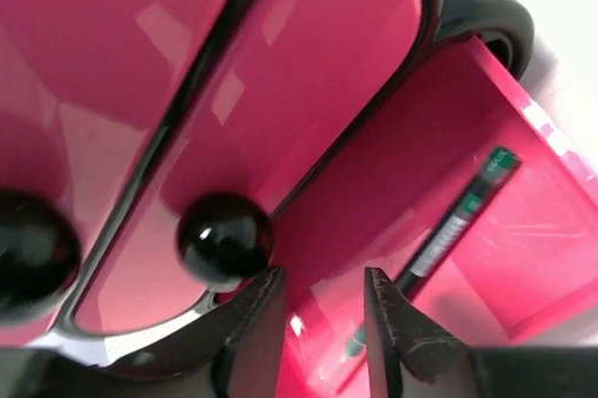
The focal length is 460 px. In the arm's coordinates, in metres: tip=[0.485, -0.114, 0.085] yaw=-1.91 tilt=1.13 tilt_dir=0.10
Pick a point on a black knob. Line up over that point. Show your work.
Black knob: at (28, 253)
Going straight down, the gripper lands at: (411, 273)
Offset right in the image ≈ -0.008 m
Offset up in the image ≈ 0.007 m
Image right, in the arm's axes = (cos(yaw), sin(yaw)) = (cos(-1.91), sin(-1.91)) = (-0.333, -0.943)
Image up, in the arm's axes = (-sin(yaw), cos(yaw)) = (0.943, -0.333)
Move = offset right * image right + offset up * image up = -0.008 * (-0.333, -0.943) + 0.007 * (0.943, -0.333) = (0.009, 0.005) m
Goal = tip + move = (0.485, -0.114) + (0.009, 0.005) = (0.494, -0.109) m
Length of the move = sqrt(0.009^2 + 0.005^2) = 0.010 m
Lined up already (within 0.02 m)? 0.010 < 0.02, so yes
